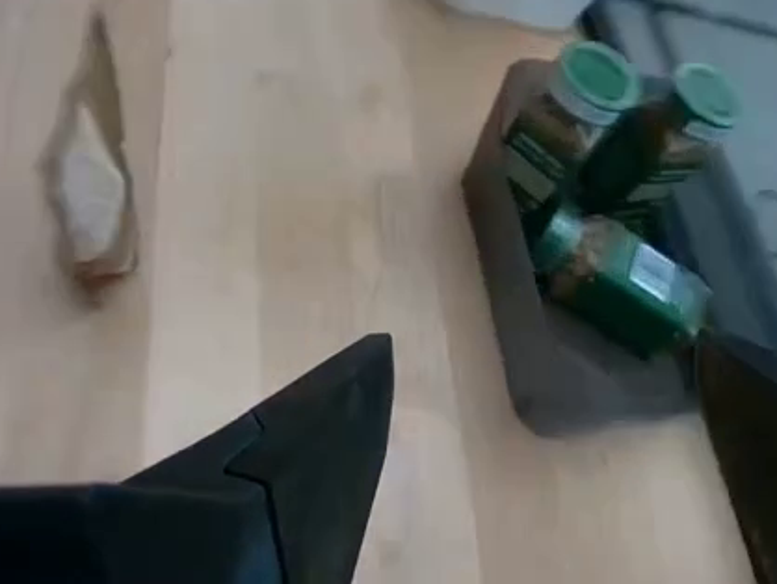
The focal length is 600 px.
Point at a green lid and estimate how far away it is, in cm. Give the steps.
Location: (701, 84)
Edges: (679, 65), (735, 120)
Size in pixels = sqrt((735 - 679)^2 + (120 - 65)^2) = 78 px
Real size ≈ 4.2 cm
Distance from the camera = focal length * real size / size in pixels = 600 * 4.2 / 78 = 32.3 cm
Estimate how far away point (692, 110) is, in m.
0.312
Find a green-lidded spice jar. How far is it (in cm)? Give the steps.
Location: (634, 294)
Edges: (591, 325), (645, 244)
Size in pixels = sqrt((645 - 591)^2 + (325 - 244)^2) = 97 px
Real size ≈ 5.5 cm
Distance from the camera = focal length * real size / size in pixels = 600 * 5.5 / 97 = 34.0 cm
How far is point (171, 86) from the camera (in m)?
0.323
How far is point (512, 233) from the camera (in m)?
0.312
